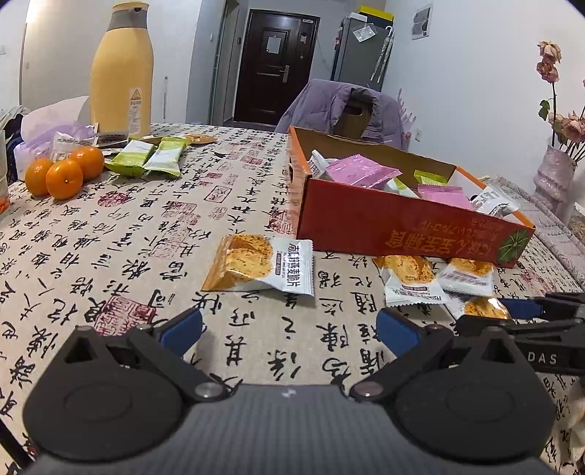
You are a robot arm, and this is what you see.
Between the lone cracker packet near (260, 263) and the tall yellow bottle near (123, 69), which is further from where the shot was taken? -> The tall yellow bottle.
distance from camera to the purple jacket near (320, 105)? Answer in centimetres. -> 110.2 cm.
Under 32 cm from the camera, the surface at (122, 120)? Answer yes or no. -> No.
